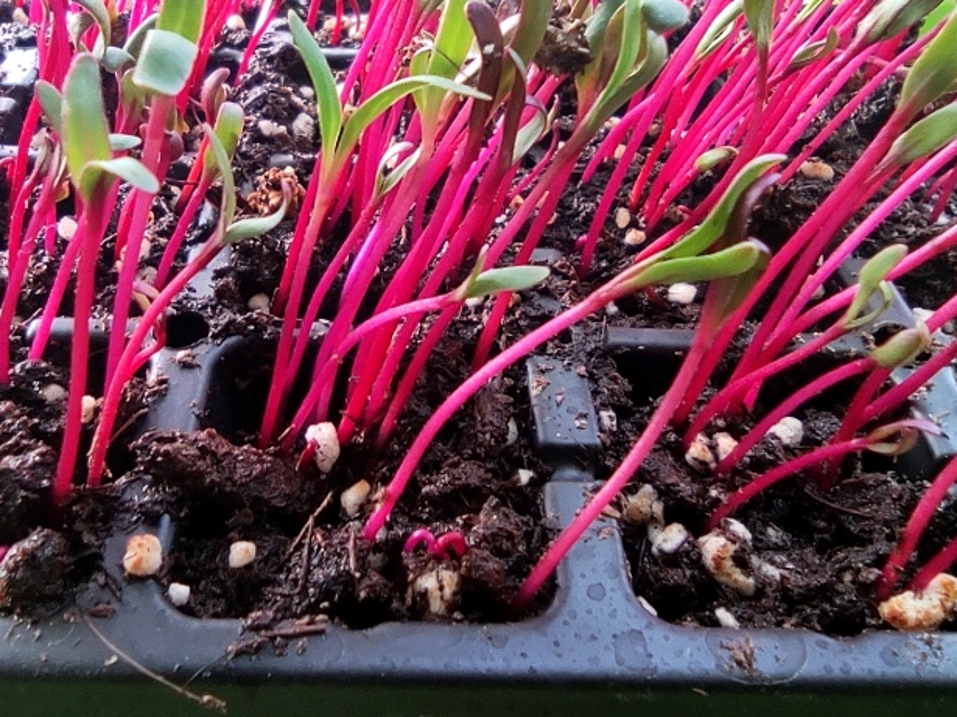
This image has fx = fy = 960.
Please report the distance between the lens and the small twig in soil at pixel (157, 677).
Answer:
3.7 inches
What's the distance from my viewpoint to the green leaf at pixel (319, 84)?
Answer:
4.0 inches
What is the distance between the camera and the purple-tinged leaf at pixel (939, 129)?
Answer:
4.2 inches
What's the depth to the spot at pixel (192, 560)?
Answer:
4.4 inches
Compute the depth of the spot at pixel (825, 596) in camera coordinates.
Answer:
4.3 inches
